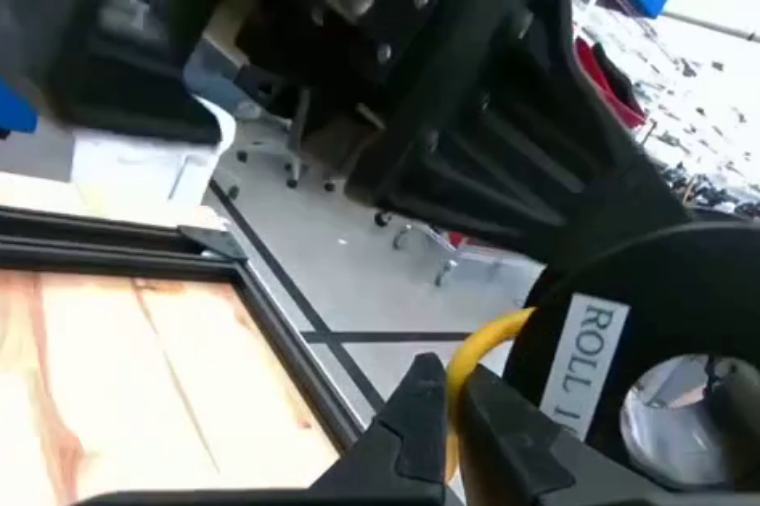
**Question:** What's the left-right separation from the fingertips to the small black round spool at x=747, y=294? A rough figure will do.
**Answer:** right: 5cm

